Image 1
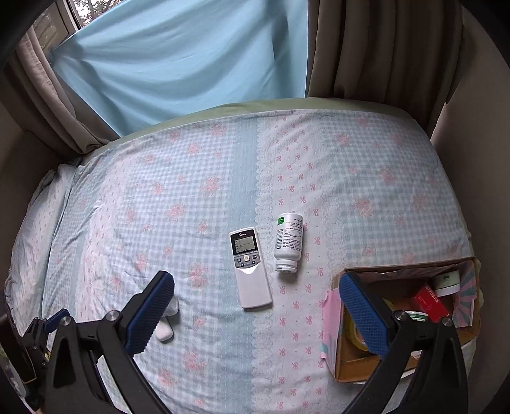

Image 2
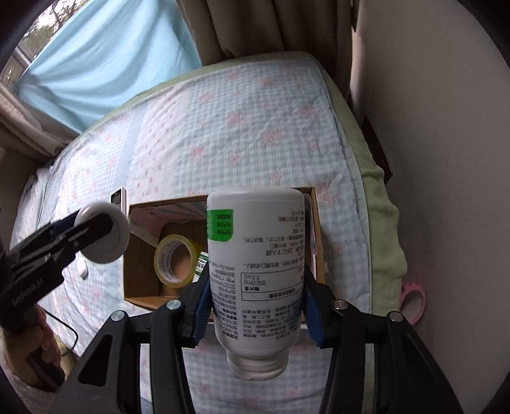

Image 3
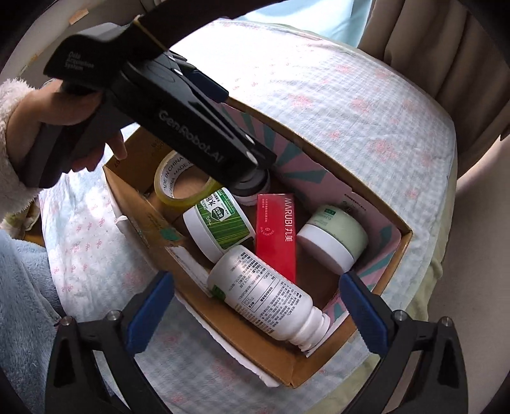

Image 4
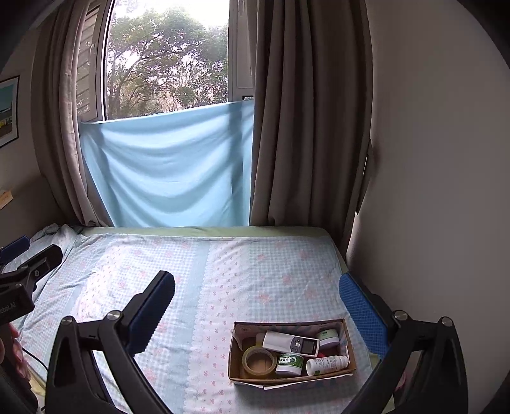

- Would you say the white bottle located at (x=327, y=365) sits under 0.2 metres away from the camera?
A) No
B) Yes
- A) No
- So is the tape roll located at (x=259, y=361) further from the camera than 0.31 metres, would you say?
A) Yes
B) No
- A) Yes
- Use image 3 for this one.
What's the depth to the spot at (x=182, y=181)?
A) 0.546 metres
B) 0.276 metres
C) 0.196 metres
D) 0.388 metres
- B) 0.276 metres
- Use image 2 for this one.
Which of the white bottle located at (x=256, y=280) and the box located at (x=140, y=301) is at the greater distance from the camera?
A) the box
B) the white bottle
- A) the box
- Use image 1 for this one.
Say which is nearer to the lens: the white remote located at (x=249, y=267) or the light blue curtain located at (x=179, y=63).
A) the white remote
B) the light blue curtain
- A) the white remote
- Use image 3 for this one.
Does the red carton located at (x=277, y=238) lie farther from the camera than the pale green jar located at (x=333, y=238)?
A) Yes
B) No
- A) Yes
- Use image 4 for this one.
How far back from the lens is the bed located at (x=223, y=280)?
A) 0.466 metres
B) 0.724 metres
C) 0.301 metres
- B) 0.724 metres
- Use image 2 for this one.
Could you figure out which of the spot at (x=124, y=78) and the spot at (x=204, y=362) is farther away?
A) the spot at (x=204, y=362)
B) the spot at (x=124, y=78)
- B) the spot at (x=124, y=78)
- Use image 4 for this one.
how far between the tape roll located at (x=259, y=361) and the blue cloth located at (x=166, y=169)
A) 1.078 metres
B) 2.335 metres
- A) 1.078 metres
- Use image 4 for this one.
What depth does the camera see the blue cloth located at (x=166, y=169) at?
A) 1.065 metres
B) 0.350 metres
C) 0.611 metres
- A) 1.065 metres
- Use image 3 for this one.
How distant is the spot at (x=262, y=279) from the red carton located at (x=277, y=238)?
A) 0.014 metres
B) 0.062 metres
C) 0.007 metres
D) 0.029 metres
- B) 0.062 metres
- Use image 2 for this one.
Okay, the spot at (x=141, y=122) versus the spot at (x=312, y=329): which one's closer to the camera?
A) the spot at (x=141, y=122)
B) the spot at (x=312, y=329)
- B) the spot at (x=312, y=329)
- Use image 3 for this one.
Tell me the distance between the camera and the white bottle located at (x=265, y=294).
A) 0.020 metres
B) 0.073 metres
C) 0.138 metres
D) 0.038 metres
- C) 0.138 metres
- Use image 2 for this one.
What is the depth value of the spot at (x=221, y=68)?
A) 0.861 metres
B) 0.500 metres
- B) 0.500 metres
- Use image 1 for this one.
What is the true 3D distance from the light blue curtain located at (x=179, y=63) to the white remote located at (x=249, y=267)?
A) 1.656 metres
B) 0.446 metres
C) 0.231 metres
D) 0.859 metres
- D) 0.859 metres
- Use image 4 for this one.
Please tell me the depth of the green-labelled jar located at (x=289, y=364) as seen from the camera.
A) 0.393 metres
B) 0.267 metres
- A) 0.393 metres
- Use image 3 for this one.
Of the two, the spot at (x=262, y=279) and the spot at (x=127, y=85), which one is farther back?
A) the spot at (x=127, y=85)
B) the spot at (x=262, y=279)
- B) the spot at (x=262, y=279)
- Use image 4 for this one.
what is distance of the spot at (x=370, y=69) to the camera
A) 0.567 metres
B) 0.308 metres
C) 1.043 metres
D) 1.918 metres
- A) 0.567 metres
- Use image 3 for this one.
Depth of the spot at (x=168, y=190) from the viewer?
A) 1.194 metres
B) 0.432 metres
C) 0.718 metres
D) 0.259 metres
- D) 0.259 metres
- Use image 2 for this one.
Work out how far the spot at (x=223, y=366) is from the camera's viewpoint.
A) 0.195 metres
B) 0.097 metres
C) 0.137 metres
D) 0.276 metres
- D) 0.276 metres
